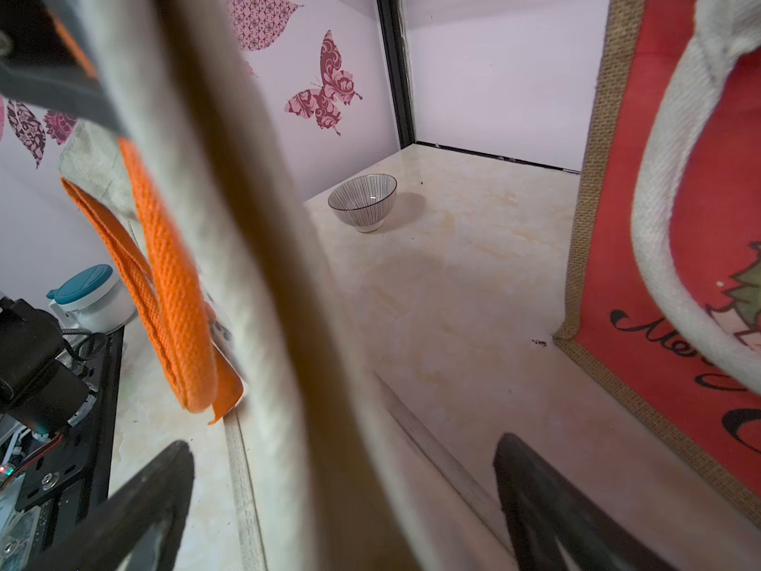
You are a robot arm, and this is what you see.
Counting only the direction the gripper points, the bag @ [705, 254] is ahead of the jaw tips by 10 cm.
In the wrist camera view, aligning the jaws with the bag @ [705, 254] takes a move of 20 cm to the right and 2 cm up.
